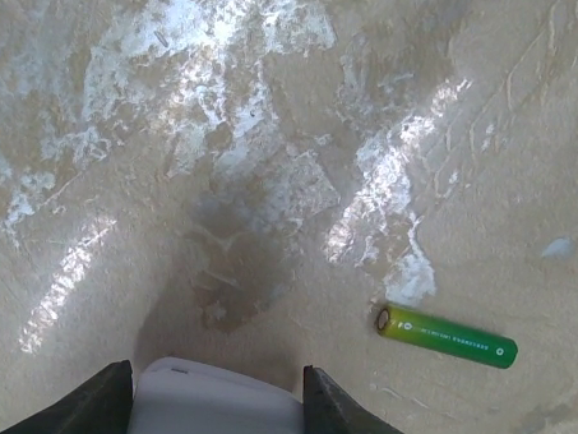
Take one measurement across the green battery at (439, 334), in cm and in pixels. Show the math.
Real size ≈ 4.4 cm
Edges: (378, 317), (514, 356)
Apparent size = sqrt((514 - 378)^2 + (356 - 317)^2) = 141 px
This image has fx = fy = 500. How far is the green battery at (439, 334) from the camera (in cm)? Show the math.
Distance = focal length * real size / apparent size = 500 * 4.4 / 141 = 15.6 cm
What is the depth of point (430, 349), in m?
0.154
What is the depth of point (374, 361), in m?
0.163
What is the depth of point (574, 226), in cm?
15.2
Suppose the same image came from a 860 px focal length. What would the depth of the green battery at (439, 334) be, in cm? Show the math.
Distance = focal length * real size / apparent size = 860 * 4.4 / 141 = 26.8 cm
